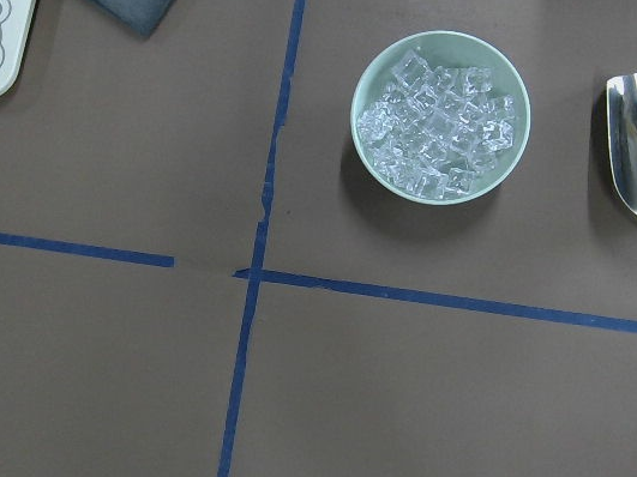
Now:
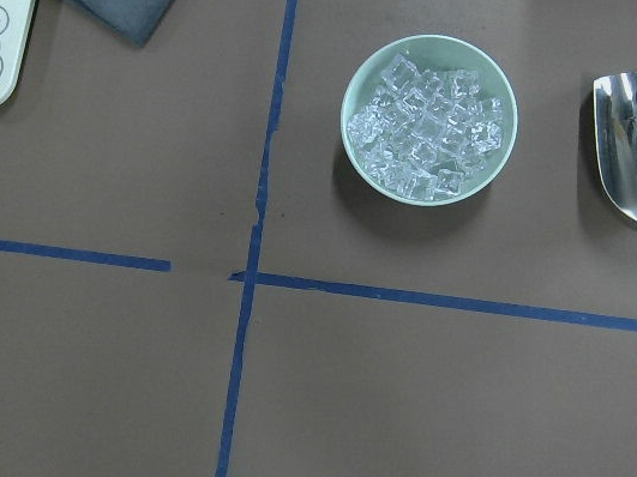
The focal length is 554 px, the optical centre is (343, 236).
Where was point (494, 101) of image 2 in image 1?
[506, 99]
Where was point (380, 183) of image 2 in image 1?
[390, 181]
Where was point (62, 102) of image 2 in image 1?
[65, 93]
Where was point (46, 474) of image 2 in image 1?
[44, 471]
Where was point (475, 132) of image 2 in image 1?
[487, 130]
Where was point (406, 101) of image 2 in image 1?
[416, 98]
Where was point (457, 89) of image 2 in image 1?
[469, 86]
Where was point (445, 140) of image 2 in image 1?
[456, 139]
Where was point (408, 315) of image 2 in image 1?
[415, 315]
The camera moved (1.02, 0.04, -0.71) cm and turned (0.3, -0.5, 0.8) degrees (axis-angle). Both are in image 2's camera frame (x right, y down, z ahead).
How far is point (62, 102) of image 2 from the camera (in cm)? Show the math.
Match in image 1: (65, 93)
Lens distortion: small
With the camera's turn undone = (65, 93) rotated by (-0.3, 0.5, -0.8) degrees = (69, 101)
Parallax in x = 69 - 62 = 7 px, too small to triangulate
Depth ≈ 50.9 cm
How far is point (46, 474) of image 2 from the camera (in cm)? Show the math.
Match in image 1: (44, 471)
Lens distortion: small
With the camera's turn undone = (44, 471) rotated by (-0.3, 0.5, -0.8) degrees = (53, 477)
Parallax in x = 53 - 46 = 7 px, too small to triangulate
Depth ≈ 48.0 cm
